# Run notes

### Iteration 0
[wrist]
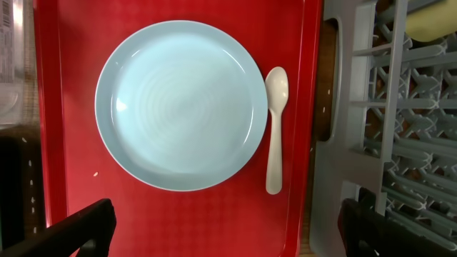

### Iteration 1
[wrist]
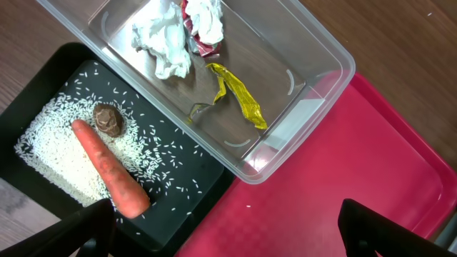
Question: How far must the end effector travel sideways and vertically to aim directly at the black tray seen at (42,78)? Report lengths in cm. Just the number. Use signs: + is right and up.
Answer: (-22.9, +0.3)

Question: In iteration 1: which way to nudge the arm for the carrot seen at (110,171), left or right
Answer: left

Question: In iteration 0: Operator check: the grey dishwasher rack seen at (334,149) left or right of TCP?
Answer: right

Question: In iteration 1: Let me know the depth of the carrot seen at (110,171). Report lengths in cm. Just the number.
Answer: 29.6

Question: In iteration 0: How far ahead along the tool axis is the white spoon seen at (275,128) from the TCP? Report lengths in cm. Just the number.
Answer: 18.6

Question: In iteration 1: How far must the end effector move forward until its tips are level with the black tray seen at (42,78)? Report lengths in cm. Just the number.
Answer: 21.0

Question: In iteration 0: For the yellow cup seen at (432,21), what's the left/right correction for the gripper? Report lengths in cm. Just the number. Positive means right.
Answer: +22.0

